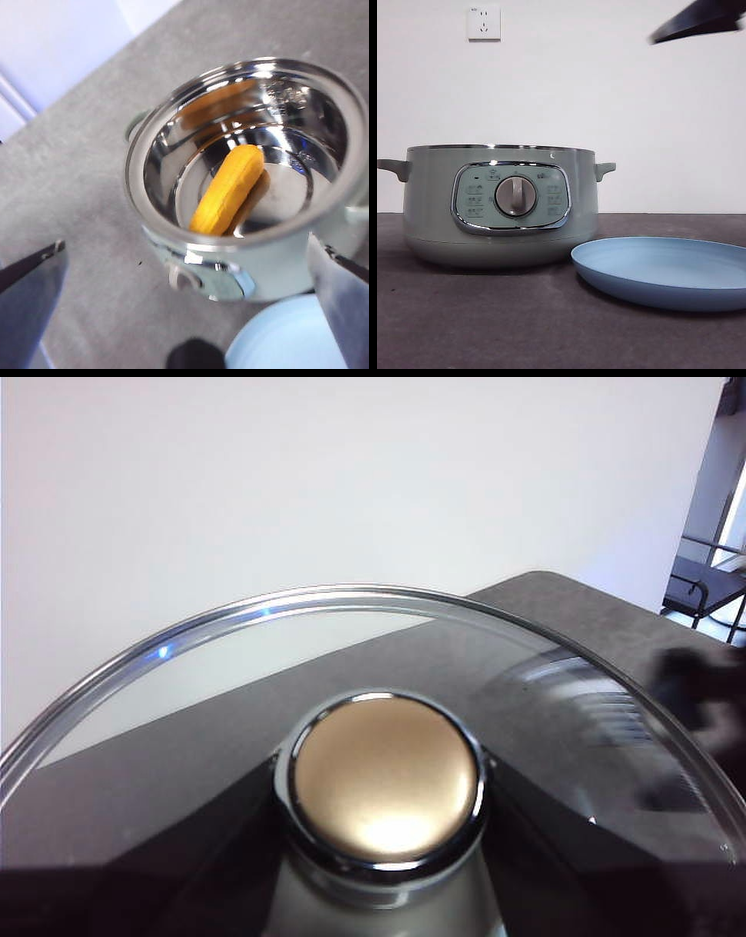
Is it point (634, 637) or point (686, 735) that's closer to the camera? Answer in a sentence.
Between point (686, 735) and point (634, 637), the nearer to the camera turns out to be point (686, 735).
How far away from the viewer does point (5, 546) sit? Report lengths in centimeters. Answer in a sentence.
Point (5, 546) has a depth from the camera of 61.2 cm.
Depth to point (507, 463), please. Report lengths in centimeters. Answer in a sentence.
The estimated depth of point (507, 463) from the camera is 102.7 cm.
Tell me how far into the scene point (400, 534) sits, measured from the camera. Report lengths in centimeters. Answer in a sentence.
The range from the camera to point (400, 534) is 95.5 cm.
dist point (686, 735) to point (5, 546)? Report lengths in centimeters. Answer in a sentence.
A string stretched from point (686, 735) to point (5, 546) would measure 70.8 cm.
closer to camera: point (725, 790) or point (584, 702)? Answer in a sentence.
Between point (725, 790) and point (584, 702), the one more in the foreground is point (725, 790).
What's the distance between point (507, 463) and point (584, 702)? Report lengths in centimeters. Answer in a sentence.
The distance separating point (507, 463) and point (584, 702) is roughly 94.3 cm.
